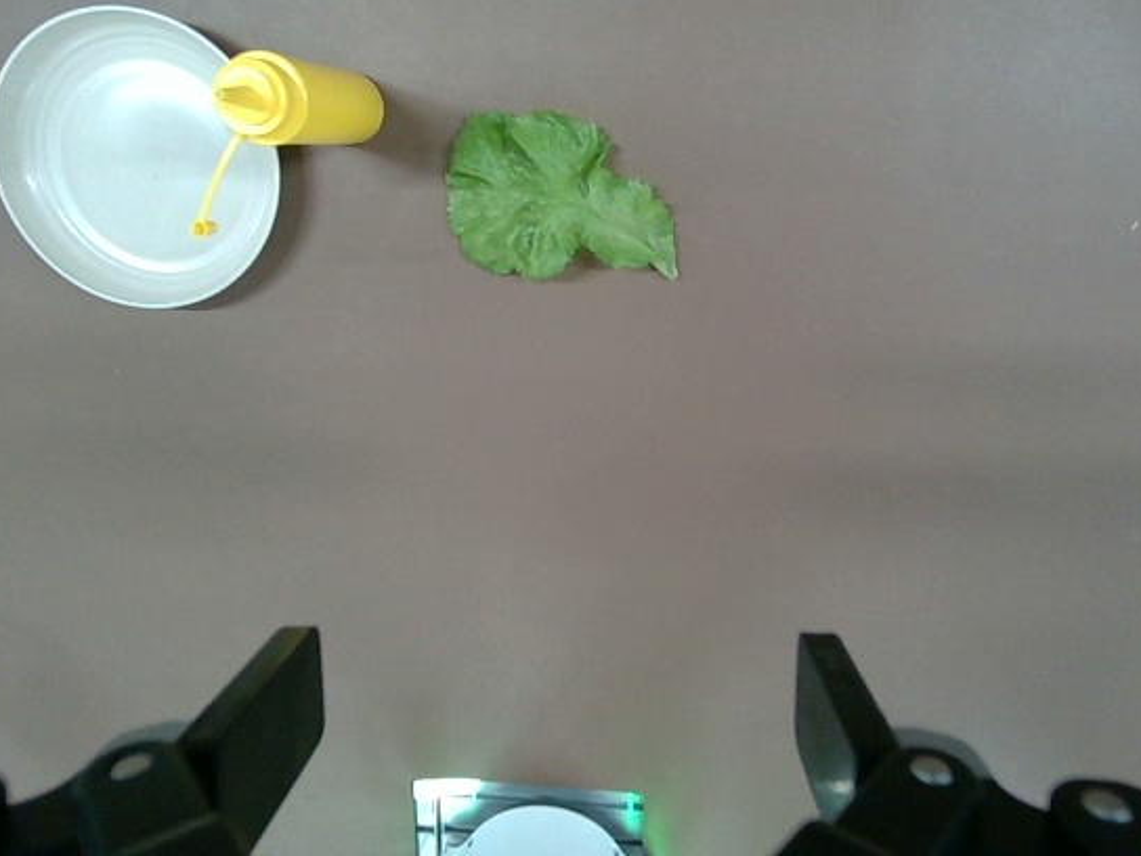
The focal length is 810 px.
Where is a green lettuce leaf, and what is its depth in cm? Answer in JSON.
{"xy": [558, 196], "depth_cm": 54.8}
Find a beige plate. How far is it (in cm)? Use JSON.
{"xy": [93, 164], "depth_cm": 56.2}
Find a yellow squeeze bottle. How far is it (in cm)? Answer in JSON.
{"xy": [313, 101], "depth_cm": 43.1}
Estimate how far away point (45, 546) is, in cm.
64.8
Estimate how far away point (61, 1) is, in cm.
54.2
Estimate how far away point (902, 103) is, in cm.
53.4
